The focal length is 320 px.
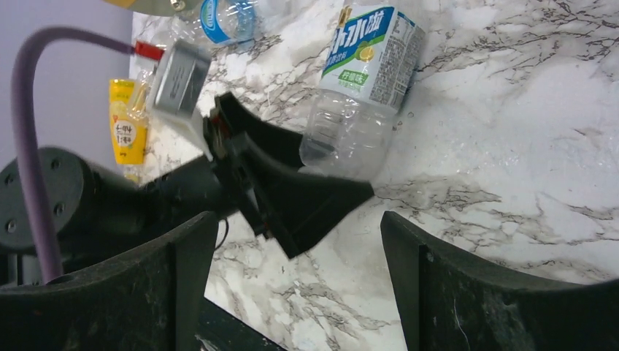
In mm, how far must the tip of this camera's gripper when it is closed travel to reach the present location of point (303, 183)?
74

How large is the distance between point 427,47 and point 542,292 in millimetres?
270

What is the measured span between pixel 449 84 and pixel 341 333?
0.26 m

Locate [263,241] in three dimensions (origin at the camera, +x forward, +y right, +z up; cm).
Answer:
(40.9, -6.2, -8.3)

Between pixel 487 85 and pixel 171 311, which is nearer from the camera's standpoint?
pixel 171 311

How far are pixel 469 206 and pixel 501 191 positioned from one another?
0.03 metres

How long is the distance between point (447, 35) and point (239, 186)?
211 mm

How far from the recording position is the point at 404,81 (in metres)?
0.26

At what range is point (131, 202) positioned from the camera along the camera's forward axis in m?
0.21

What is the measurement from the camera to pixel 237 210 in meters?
0.25

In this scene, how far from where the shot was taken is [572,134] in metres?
0.21

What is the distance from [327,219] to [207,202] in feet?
0.30

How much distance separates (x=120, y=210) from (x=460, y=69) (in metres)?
0.27

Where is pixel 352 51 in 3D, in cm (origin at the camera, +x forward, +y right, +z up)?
(24.9, 3.2, 9.9)

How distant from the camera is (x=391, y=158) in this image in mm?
294

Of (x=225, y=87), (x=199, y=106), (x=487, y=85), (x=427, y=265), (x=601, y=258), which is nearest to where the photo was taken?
(x=427, y=265)

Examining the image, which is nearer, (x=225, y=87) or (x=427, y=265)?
(x=427, y=265)

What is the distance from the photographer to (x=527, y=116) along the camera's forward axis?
224mm

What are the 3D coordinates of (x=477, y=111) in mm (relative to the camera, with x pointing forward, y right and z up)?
(247, 130, 52)

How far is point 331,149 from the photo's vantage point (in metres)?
0.27

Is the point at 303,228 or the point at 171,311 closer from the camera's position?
the point at 171,311

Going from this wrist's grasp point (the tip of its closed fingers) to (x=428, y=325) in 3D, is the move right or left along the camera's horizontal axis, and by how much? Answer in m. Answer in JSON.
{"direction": "right", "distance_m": 0.041}

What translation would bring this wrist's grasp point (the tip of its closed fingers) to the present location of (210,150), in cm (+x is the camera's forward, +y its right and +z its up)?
(6.6, -6.2, 3.7)

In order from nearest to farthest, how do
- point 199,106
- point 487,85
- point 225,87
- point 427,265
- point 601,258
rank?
point 427,265, point 601,258, point 487,85, point 225,87, point 199,106

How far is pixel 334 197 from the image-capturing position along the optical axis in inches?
9.50

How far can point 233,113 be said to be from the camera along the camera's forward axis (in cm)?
28.6

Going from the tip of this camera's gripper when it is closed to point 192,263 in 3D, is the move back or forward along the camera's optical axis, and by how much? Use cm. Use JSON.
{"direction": "back", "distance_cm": 3.2}
